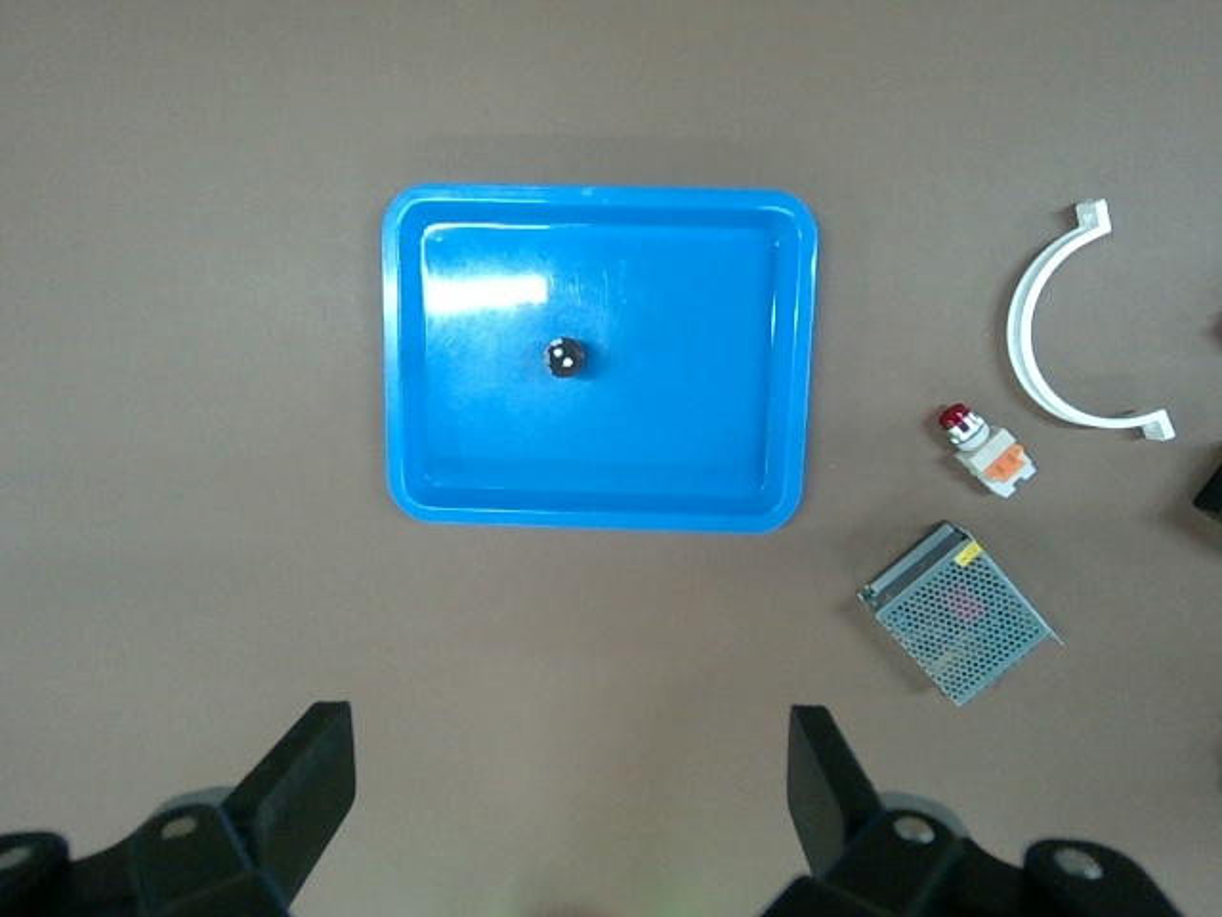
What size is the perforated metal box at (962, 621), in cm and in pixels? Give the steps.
Real span ≈ 12.1 cm
Edges: (906, 555), (1003, 670)
Span in pixels = √((1003 - 906)² + (670 - 555)²) = 150 px
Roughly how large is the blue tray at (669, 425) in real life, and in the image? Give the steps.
Real span ≈ 33.5 cm
Edges: (384, 354), (809, 362)
Span in pixels = √((809 - 384)² + (362 - 354)²) = 425 px
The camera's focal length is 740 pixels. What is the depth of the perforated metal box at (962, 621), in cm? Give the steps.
Distance = focal length · real span / span in pixels = 740 · 12.1 / 150 = 59.7 cm
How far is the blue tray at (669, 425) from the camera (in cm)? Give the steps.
Distance = focal length · real span / span in pixels = 740 · 33.5 / 425 = 58.3 cm
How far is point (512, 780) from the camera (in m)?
0.666
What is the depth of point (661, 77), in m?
0.571
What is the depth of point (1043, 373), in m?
0.600
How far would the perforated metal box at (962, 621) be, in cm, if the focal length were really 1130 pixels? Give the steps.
Distance = focal length · real span / span in pixels = 1130 · 12.1 / 150 = 91.2 cm
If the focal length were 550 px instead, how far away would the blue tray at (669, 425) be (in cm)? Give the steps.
Distance = focal length · real span / span in pixels = 550 · 33.5 / 425 = 43.4 cm
